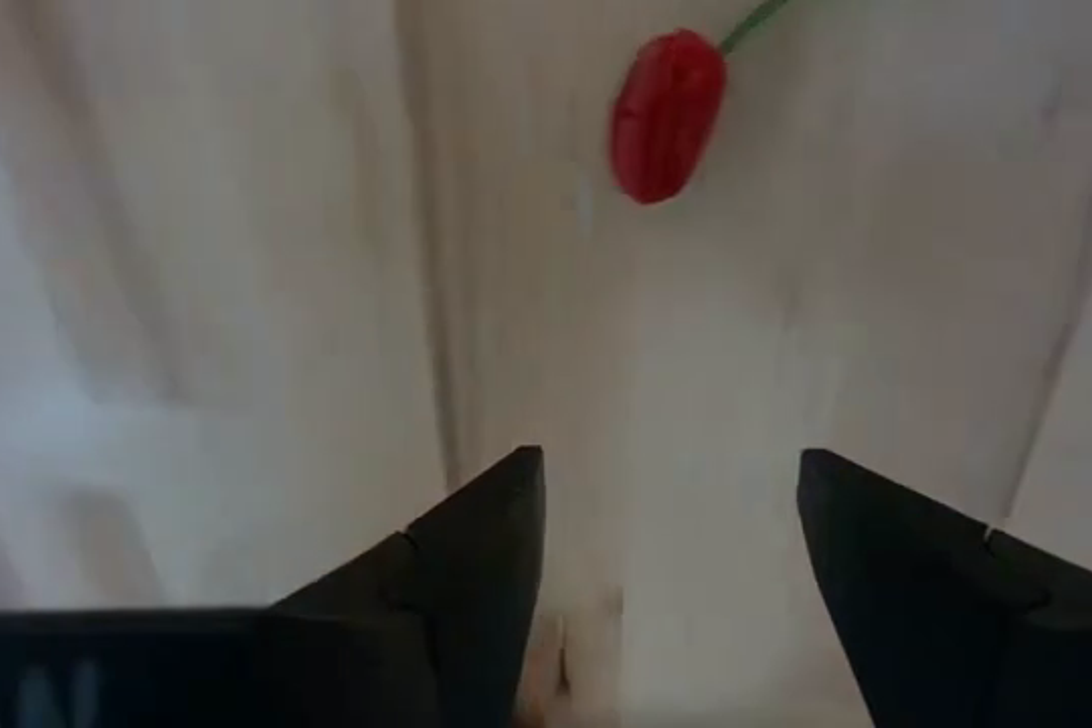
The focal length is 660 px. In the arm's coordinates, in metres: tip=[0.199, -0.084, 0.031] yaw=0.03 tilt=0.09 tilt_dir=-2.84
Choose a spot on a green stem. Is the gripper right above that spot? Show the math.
Green stem: pixel (737, 33)
Going straight down, the gripper lands at: (673, 376)
Error right in the image ≈ 0.010 m
Error up in the image ≈ 0.072 m
Image right, in the arm's axes = (cos(yaw), sin(yaw)) = (cos(0.03), sin(0.03)) = (1.000, 0.030)
Image up, in the arm's axes = (-sin(yaw), cos(yaw)) = (-0.030, 1.000)
Move = error right * image right + error up * image up = 0.010 * (1.000, 0.030) + 0.072 * (-0.030, 1.000) = (0.008, 0.072) m
New position = tip + move = (0.199, -0.084) + (0.008, 0.072) = (0.207, -0.012) m
Distance to move = sqrt(0.008^2 + 0.072^2) = 0.072 m
Lined up (within 0.02 m)? 0.072 >= 0.02, so no
